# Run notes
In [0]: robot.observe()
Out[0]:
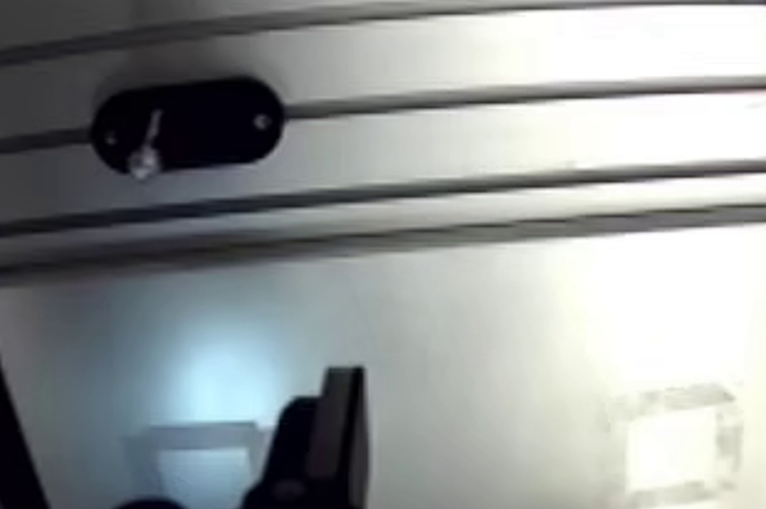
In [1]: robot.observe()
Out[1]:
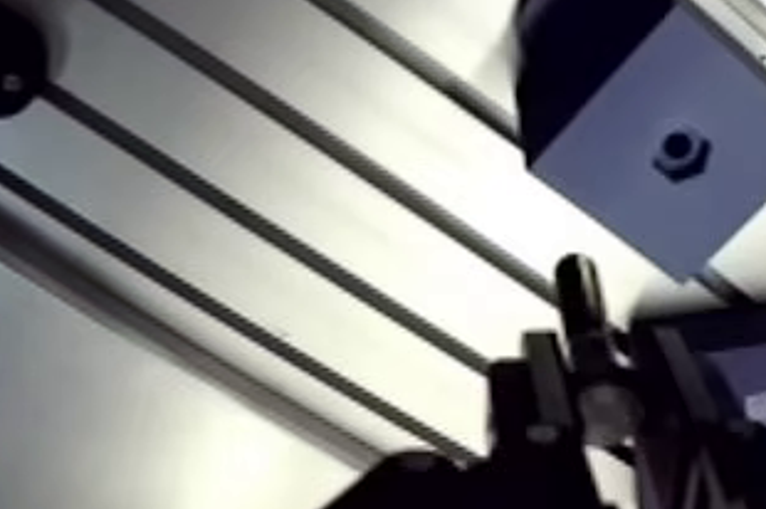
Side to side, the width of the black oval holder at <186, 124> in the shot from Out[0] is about 47 mm.
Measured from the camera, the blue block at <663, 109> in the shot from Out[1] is 297 mm away.
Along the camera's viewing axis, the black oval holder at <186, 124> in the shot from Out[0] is 478 mm out.
